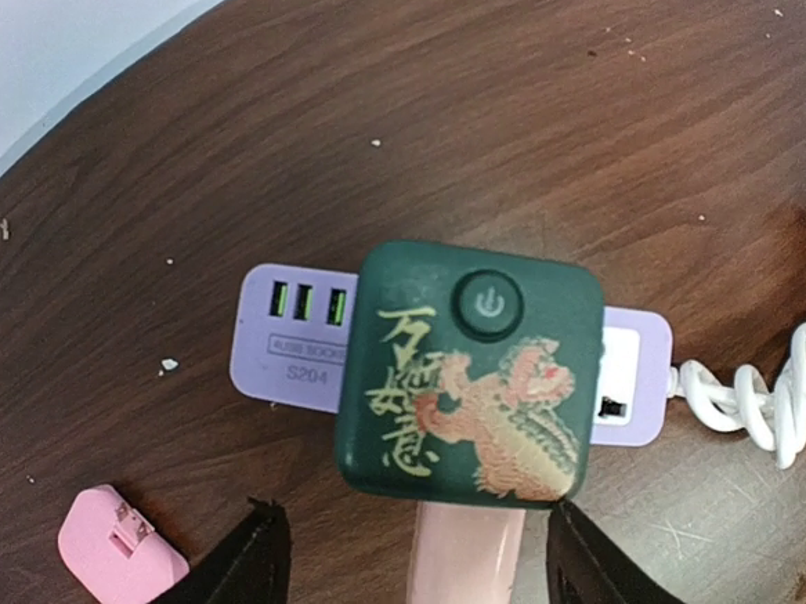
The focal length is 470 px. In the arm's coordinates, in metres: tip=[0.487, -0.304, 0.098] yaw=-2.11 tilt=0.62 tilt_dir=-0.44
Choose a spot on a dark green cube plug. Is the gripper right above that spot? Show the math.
Dark green cube plug: pixel (473, 355)
Going straight down, the gripper lands at: (421, 507)
Error right in the image ≈ 0.011 m
Error up in the image ≈ 0.038 m
Image right, in the arm's axes = (cos(yaw), sin(yaw)) = (cos(-2.11), sin(-2.11)) = (-0.513, -0.858)
Image up, in the arm's axes = (-sin(yaw), cos(yaw)) = (0.858, -0.513)
Move = error right × image right + error up × image up = 0.011 × (-0.513, -0.858) + 0.038 × (0.858, -0.513) = (0.027, -0.029) m
Goal = tip + move = (0.487, -0.304) + (0.027, -0.029) = (0.514, -0.333) m
Distance to move = √(0.027² + (-0.029)²) = 0.040 m
Lined up (within 0.02 m)? 0.040 ≥ 0.02, so no
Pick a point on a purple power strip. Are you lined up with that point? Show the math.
Purple power strip: pixel (288, 355)
Going straight down, the gripper lands at: (421, 507)
Error right in the image ≈ -0.049 m
Error up in the image ≈ 0.039 m
Image right, in the arm's axes = (cos(yaw), sin(yaw)) = (cos(-2.11), sin(-2.11)) = (-0.513, -0.858)
Image up, in the arm's axes = (-sin(yaw), cos(yaw)) = (0.858, -0.513)
Move = error right × image right + error up × image up = -0.049 × (-0.513, -0.858) + 0.039 × (0.858, -0.513) = (0.059, 0.022) m
Goal = tip + move = (0.487, -0.304) + (0.059, 0.022) = (0.546, -0.282) m
Distance to move = √(0.059² + 0.022²) = 0.063 m
Lined up (within 0.02 m)? 0.063 ≥ 0.02, so no
